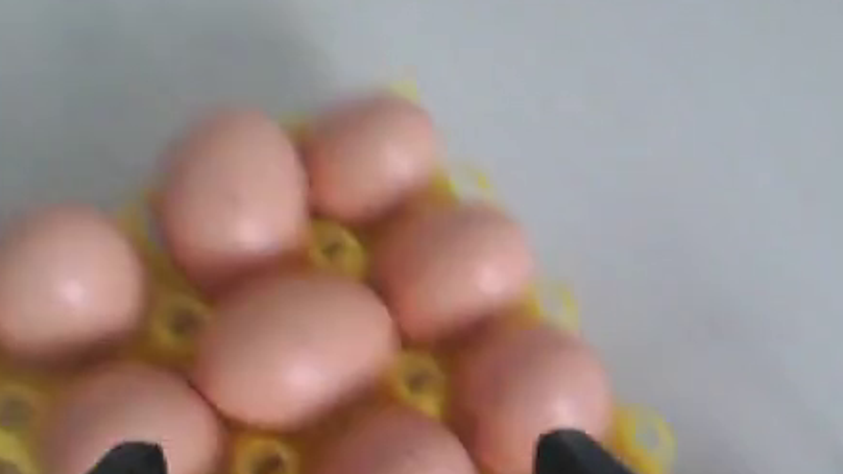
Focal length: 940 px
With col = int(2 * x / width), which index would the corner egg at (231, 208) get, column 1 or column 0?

column 0

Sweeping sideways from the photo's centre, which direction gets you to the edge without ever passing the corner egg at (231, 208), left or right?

right

